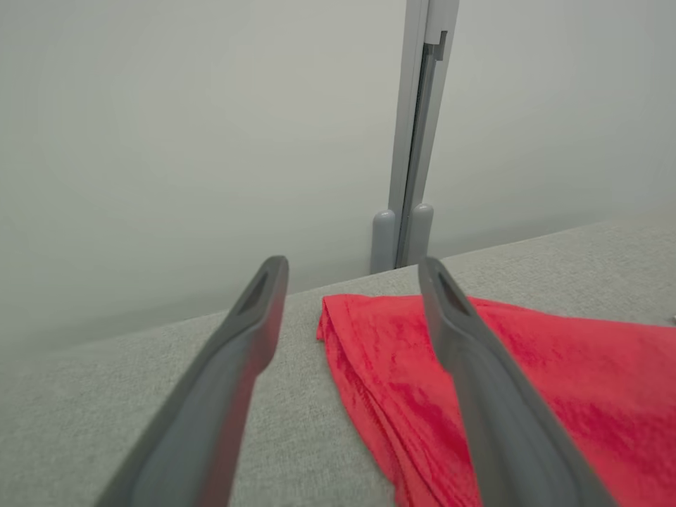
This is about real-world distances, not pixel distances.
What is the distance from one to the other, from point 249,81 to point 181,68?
0.072 m

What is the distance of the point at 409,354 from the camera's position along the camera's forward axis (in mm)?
219

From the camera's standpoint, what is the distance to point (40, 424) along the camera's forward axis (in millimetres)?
211

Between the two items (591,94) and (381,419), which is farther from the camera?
(591,94)

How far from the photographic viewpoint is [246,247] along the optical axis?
0.543 m

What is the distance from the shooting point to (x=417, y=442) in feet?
0.593

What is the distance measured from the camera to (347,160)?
1.592 feet

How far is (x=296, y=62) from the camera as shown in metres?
0.394

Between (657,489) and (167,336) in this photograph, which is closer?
(657,489)

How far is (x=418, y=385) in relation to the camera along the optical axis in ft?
0.661

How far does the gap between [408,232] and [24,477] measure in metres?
0.522

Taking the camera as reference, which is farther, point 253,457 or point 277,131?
point 277,131

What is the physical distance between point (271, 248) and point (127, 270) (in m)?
0.209

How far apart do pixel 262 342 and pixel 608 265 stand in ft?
1.110

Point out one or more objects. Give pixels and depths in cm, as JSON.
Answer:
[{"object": "plain pale grey wall", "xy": [124, 140], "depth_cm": 41.0}]

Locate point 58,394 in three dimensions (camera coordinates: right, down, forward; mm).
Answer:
(-179, 91, 228)

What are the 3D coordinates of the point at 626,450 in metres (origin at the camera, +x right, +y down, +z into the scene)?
(0.157, 0.108, 0.173)

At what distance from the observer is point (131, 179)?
0.441 m
